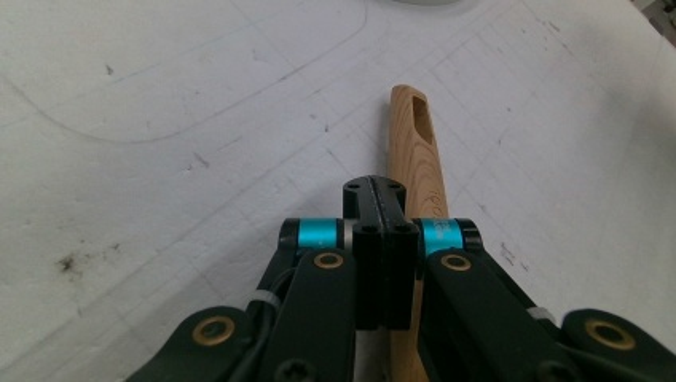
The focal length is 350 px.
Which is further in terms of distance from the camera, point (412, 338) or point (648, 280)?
point (648, 280)

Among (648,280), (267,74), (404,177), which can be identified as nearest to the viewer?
(404,177)

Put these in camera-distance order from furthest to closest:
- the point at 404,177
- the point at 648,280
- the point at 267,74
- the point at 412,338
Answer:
the point at 648,280 > the point at 267,74 > the point at 404,177 > the point at 412,338

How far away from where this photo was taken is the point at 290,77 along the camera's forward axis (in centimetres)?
13.4

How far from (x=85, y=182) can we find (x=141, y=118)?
2.5 cm

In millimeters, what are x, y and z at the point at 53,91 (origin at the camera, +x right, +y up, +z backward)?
(-81, 28, -98)

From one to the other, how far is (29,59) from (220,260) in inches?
3.13

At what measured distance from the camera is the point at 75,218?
0.290ft

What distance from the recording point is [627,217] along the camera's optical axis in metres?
0.194

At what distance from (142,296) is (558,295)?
158 mm

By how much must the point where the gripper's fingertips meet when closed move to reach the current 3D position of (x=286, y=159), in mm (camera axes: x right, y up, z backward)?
(-28, 18, -6)

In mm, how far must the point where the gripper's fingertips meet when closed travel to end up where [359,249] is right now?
41

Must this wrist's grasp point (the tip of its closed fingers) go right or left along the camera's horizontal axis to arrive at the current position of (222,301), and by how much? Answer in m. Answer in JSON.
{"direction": "left", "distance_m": 0.041}

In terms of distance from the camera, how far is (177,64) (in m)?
0.117

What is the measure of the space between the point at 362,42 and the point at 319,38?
0.022 meters

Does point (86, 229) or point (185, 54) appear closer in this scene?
point (86, 229)

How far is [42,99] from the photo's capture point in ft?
0.314

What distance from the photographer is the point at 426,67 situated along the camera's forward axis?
6.72 inches

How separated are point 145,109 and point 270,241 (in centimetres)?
5.6

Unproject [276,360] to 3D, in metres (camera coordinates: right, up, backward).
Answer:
(-0.008, -0.023, -0.046)

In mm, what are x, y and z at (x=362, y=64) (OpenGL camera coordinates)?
(11, 56, -153)

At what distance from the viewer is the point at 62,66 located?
10.2 cm

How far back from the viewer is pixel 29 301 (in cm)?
7.9

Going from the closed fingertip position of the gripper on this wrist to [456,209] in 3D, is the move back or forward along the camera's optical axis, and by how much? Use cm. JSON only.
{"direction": "forward", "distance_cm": 2.9}

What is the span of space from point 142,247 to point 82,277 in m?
0.015

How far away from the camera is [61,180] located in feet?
0.296

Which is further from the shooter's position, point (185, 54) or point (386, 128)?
point (386, 128)
